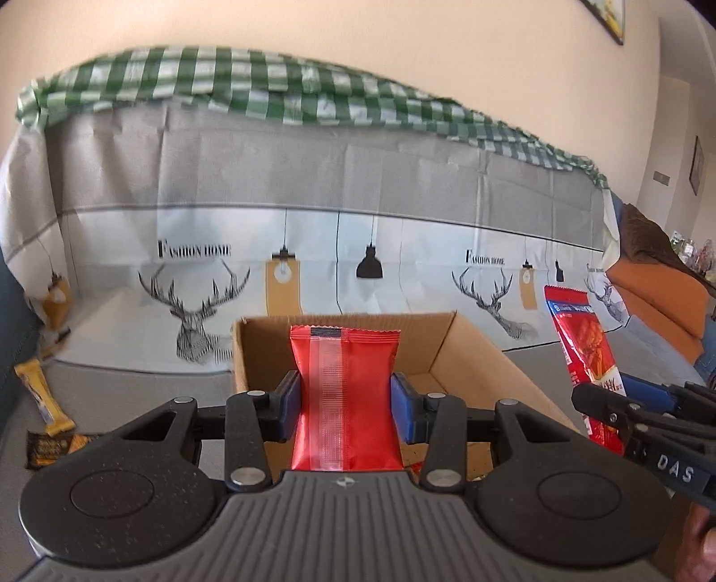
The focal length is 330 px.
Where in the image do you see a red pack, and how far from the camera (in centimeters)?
(343, 398), 14.0 centimeters

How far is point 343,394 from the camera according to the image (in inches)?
5.55

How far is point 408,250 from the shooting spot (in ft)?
2.146

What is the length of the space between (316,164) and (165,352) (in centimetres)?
38.6

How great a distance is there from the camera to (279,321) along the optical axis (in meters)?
0.326

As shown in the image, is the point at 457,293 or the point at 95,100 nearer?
the point at 95,100

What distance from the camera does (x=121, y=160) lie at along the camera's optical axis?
1.307 feet

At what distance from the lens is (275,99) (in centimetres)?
45.8

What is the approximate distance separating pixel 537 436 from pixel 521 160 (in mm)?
845

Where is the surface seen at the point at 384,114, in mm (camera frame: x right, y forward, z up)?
(67, 544, 341)

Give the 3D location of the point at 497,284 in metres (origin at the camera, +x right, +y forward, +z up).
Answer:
(0.359, 0.744, 0.039)

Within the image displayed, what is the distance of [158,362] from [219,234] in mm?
231

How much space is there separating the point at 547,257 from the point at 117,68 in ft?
3.540

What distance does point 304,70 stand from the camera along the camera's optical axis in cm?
48.1

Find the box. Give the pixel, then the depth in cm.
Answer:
(452,340), 42.2 cm

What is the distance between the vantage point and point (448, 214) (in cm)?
66.7

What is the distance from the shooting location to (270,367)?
0.355 meters

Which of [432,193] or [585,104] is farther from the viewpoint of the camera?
[585,104]

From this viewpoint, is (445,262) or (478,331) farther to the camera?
(445,262)
